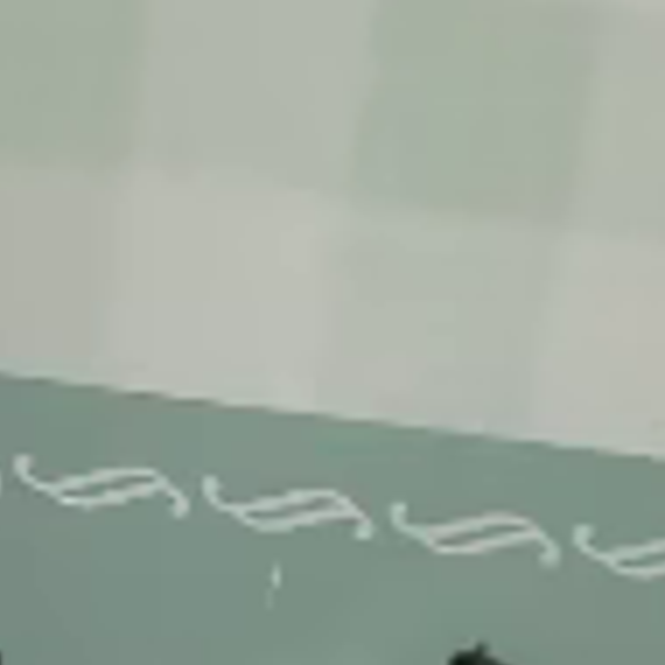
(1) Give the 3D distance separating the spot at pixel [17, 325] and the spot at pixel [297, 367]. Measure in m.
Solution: Around 0.055 m, point to point.
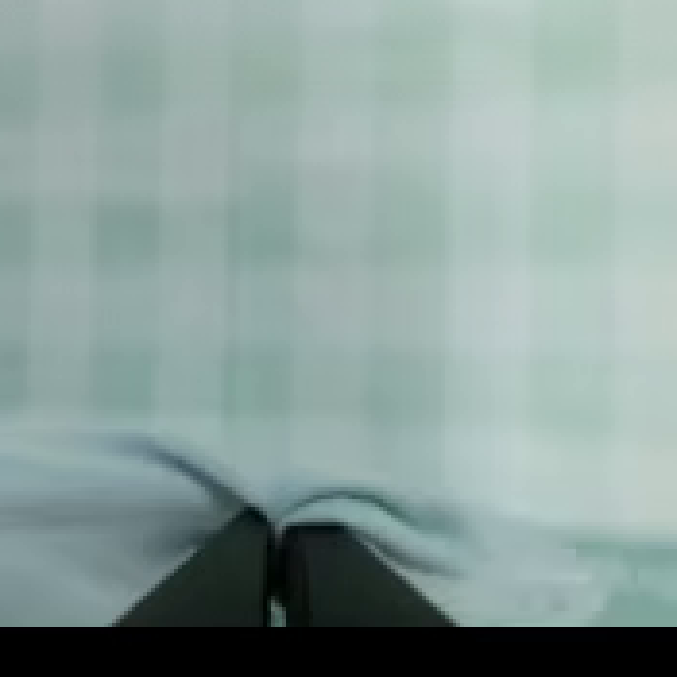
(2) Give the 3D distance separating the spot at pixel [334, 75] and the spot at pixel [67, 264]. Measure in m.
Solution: Around 0.184 m, point to point.
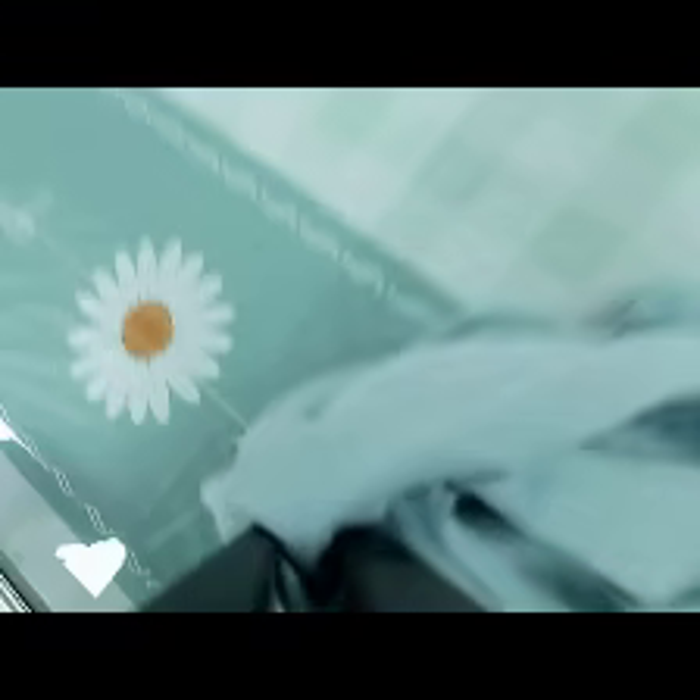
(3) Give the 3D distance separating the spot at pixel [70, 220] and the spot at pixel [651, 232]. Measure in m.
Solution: Around 0.334 m, point to point.
